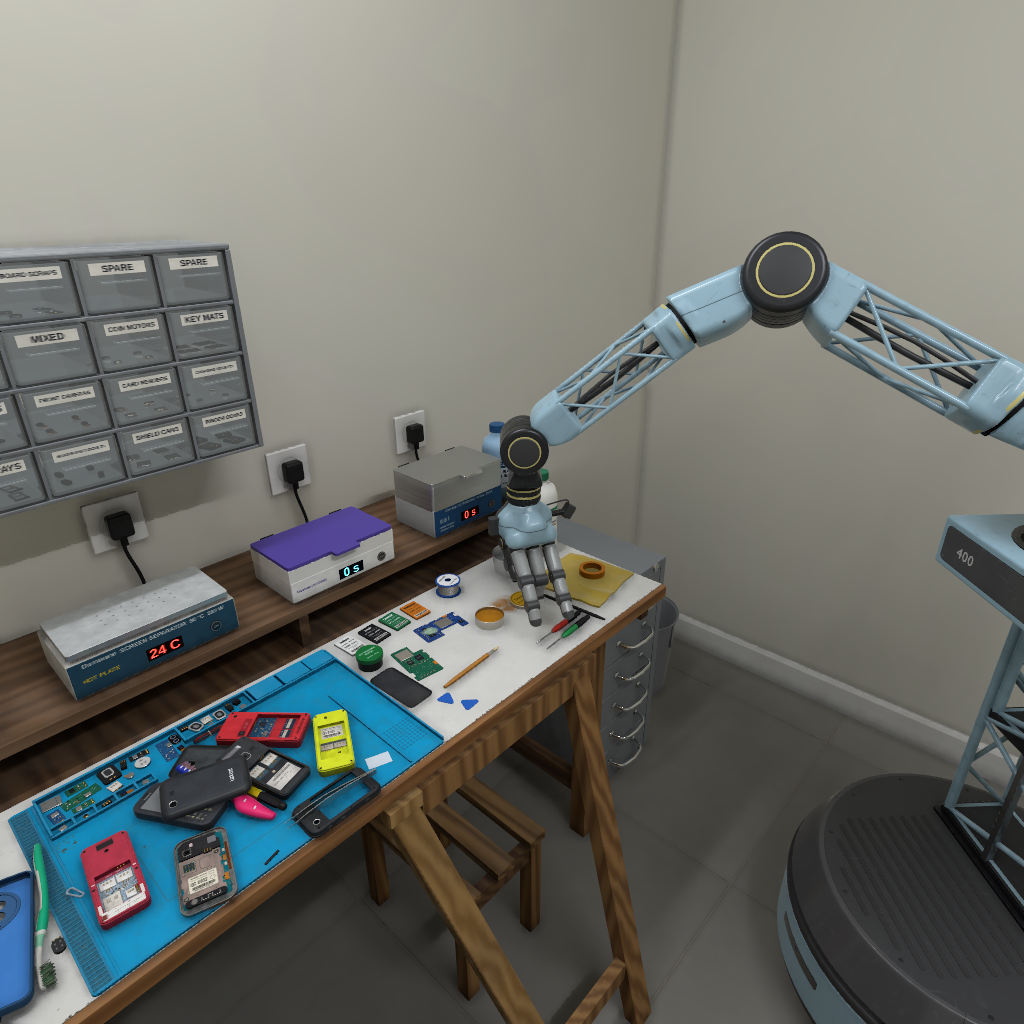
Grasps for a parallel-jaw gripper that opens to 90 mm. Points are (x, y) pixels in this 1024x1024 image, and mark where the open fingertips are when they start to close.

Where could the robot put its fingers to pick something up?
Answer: [[350, 665], [389, 659]]

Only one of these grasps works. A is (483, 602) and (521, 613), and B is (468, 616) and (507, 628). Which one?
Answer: B

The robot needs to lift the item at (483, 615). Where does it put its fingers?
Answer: [[468, 620], [509, 619]]

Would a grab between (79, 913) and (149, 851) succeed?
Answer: Yes

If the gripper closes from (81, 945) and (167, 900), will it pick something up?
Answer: No

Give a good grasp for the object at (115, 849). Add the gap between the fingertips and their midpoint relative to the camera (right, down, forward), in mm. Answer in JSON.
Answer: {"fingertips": [[77, 900], [151, 860]], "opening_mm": 74, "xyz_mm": [-439, 408, 744]}

